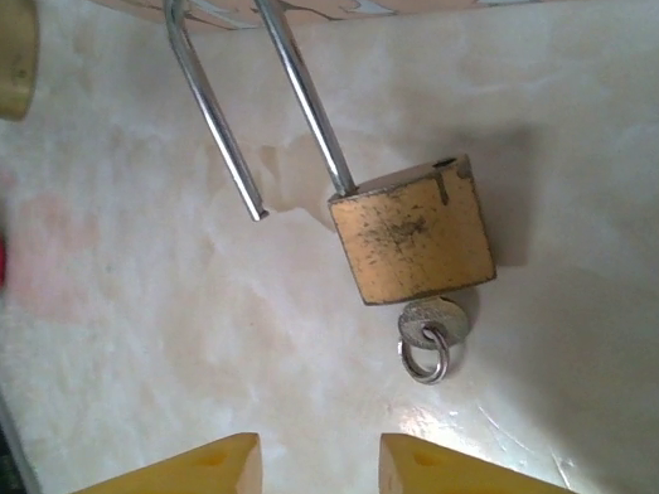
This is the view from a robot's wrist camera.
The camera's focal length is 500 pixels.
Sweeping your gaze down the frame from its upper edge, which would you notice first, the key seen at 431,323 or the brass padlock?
the brass padlock

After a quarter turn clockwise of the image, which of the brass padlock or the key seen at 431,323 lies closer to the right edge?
the brass padlock

